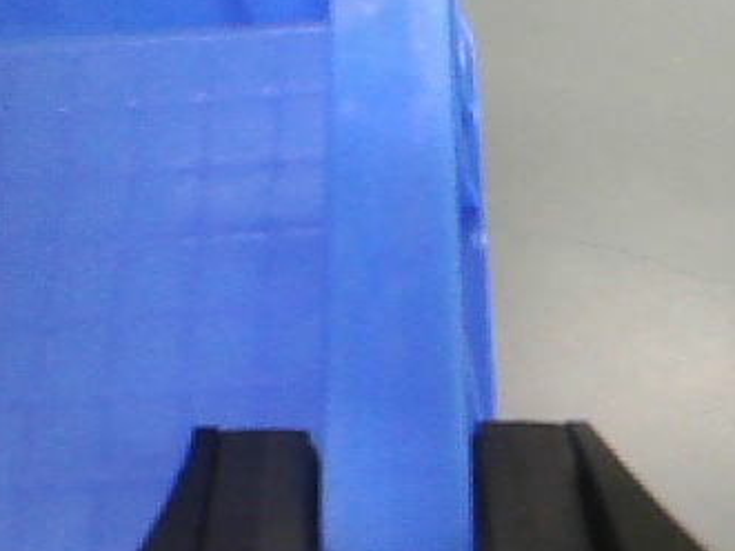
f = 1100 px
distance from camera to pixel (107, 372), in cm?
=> 29.5cm
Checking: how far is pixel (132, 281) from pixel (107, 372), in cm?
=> 2.7cm
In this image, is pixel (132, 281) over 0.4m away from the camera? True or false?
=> False
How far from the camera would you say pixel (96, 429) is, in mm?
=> 292mm
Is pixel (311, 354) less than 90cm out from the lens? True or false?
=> True
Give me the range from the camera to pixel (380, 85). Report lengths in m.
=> 0.109m
